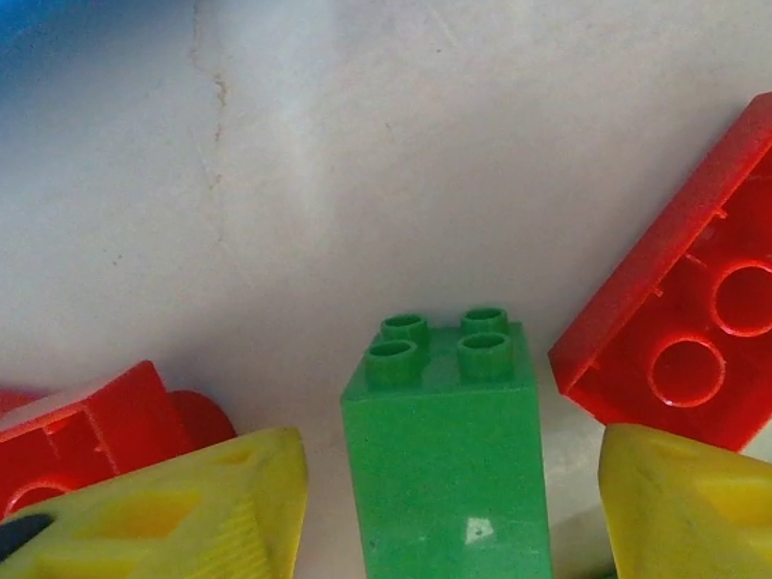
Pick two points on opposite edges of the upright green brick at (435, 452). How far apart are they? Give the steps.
Physical size ≈ 3.0 cm
Edge pixels: (350, 460), (541, 444)
Size in pixels = √((541 - 350)² + (460 - 444)²) = 192 px
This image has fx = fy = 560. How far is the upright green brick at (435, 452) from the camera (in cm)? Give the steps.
Distance = focal length · physical size / size in pixels = 560 · 3.0 / 192 = 8.8 cm
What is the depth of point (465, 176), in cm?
11.2
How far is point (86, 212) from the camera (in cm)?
11.9
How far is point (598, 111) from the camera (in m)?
0.108
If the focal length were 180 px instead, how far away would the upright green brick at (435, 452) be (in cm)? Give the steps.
Distance = focal length · physical size / size in pixels = 180 · 3.0 / 192 = 2.8 cm
